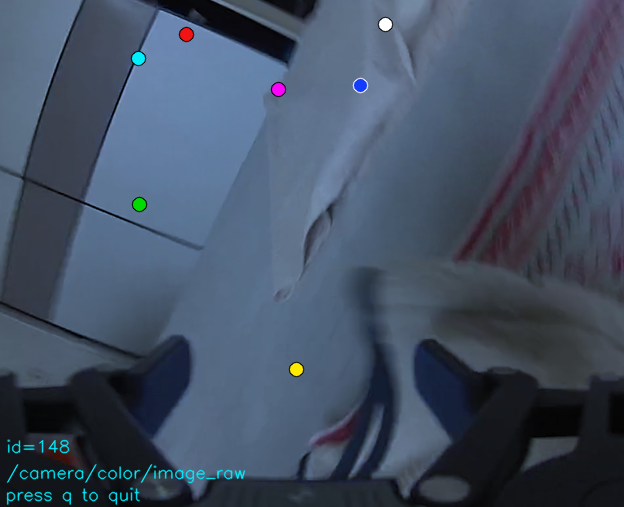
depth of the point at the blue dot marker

0.50 m

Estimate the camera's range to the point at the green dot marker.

1.89 m

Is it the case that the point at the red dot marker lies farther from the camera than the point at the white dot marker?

yes

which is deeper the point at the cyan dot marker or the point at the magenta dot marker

the point at the cyan dot marker

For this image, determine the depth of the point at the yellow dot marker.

0.48 m

